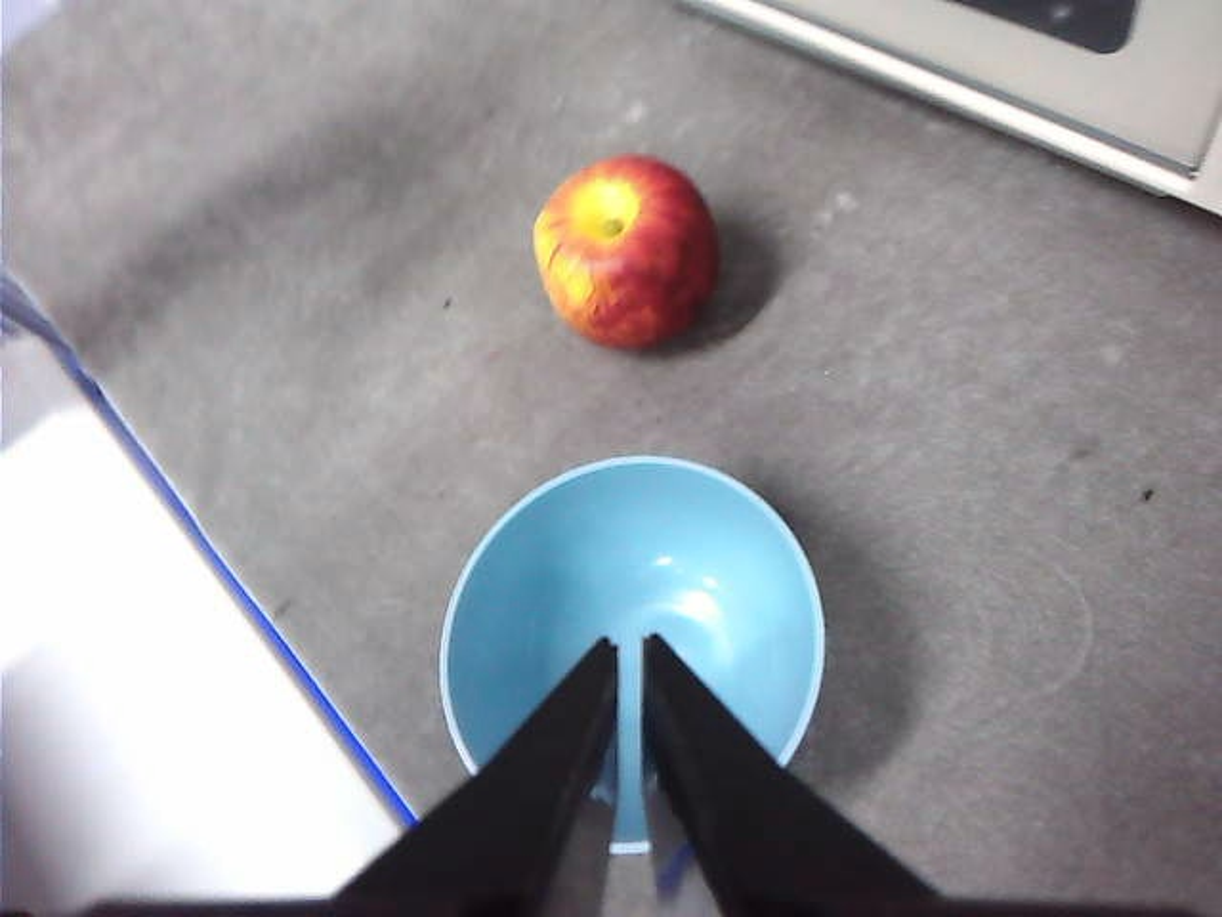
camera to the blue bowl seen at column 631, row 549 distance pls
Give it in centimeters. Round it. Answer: The depth of the blue bowl seen at column 631, row 549 is 31 cm.
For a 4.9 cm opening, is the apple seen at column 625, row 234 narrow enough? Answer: no
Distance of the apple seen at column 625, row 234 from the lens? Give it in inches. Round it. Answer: Measured from the camera, the apple seen at column 625, row 234 is 13 in away.
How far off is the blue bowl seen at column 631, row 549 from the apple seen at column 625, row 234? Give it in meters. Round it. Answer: The direct distance between the apple seen at column 625, row 234 and the blue bowl seen at column 631, row 549 works out to 0.12 m.
